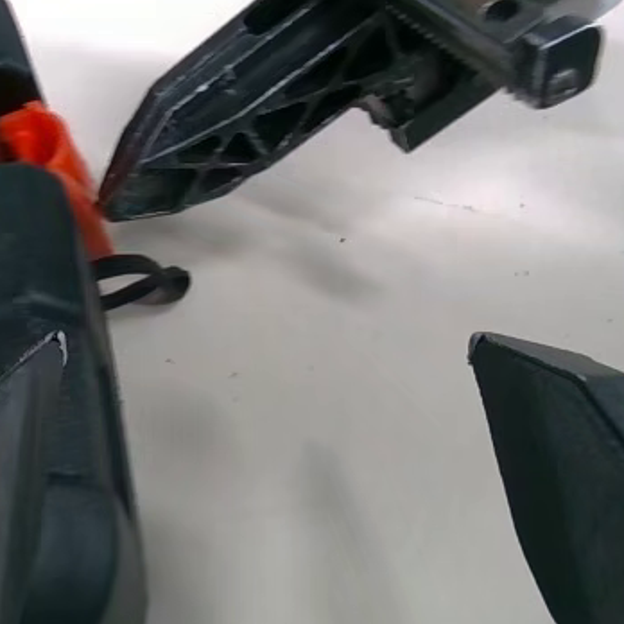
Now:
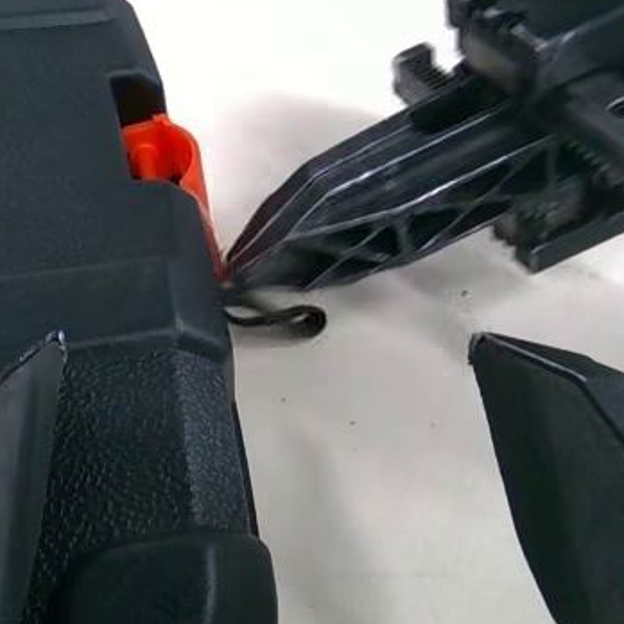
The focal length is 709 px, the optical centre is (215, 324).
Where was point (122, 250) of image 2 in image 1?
out of view
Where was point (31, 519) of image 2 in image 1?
on the gripper
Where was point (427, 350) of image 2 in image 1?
[309, 295]
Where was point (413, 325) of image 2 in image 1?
[295, 273]
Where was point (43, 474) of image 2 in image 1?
on the gripper
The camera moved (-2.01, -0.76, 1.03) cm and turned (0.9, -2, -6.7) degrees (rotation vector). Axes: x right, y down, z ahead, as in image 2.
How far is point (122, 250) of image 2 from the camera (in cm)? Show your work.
In image 1: out of view, so can't triangulate
Depth by eye: about 11.6 cm
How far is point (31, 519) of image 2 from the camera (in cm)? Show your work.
In image 1: it moves with the camera, so can't triangulate
Depth by eye: about 8.7 cm
